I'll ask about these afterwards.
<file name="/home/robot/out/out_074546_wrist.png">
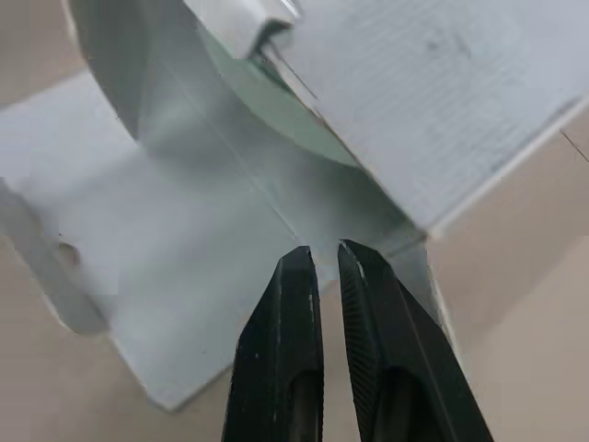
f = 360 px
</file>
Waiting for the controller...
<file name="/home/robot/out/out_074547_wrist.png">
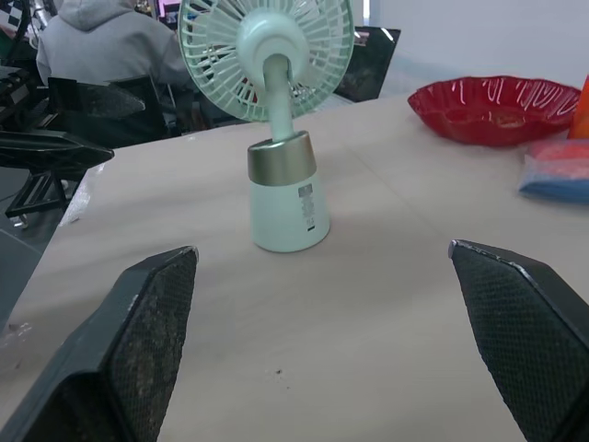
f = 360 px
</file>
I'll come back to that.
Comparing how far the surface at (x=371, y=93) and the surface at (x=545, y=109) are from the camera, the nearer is the surface at (x=545, y=109).
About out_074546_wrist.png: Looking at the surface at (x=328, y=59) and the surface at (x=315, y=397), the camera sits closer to the surface at (x=315, y=397).
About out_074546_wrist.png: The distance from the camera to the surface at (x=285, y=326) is 6.5cm.
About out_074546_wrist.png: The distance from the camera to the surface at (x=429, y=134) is 8.9cm.
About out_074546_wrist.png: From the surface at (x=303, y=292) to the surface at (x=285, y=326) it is 1.0cm.
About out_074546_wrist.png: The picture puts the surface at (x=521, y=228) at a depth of 18.2cm.
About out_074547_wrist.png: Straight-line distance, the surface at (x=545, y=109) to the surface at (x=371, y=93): 46.1cm.
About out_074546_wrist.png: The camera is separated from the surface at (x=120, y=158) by 16.6cm.
